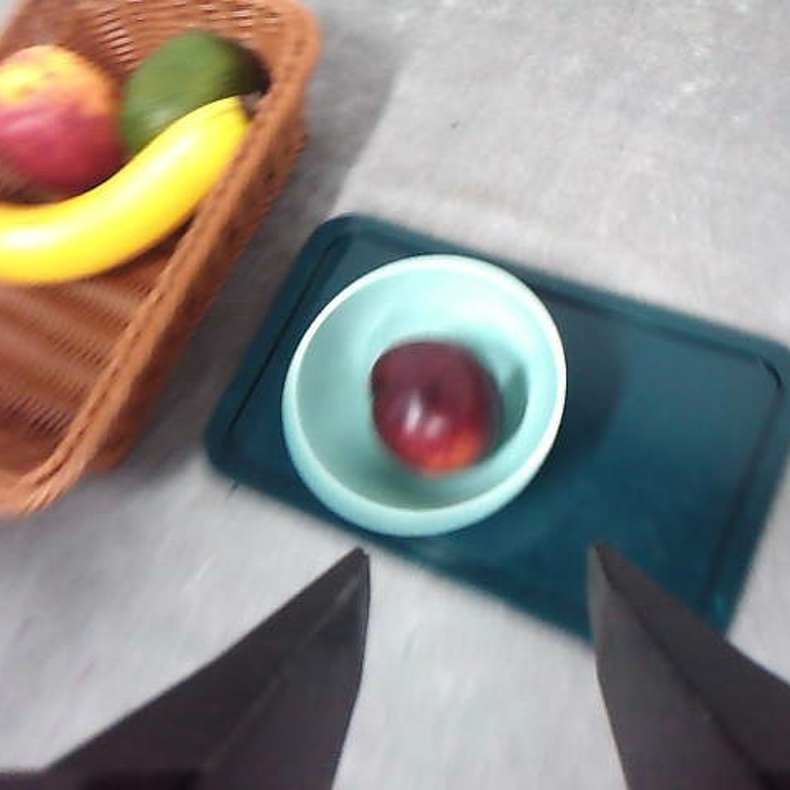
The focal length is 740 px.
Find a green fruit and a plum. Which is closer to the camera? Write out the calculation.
Green fruit: at (185, 79), depth ~ 37.7 cm
Plum: at (433, 407), depth ~ 30.8 cm
Compare the depths: 30.8 < 37.7
Closer: plum
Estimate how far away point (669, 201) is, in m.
0.387
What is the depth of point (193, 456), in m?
0.384
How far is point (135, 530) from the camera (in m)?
0.377
